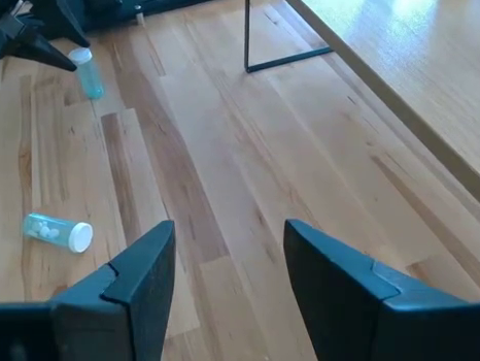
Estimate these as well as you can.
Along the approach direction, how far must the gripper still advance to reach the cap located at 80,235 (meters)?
Approximately 0.170 m.

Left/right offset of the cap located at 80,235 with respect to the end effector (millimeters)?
123 mm to the left, roughly.

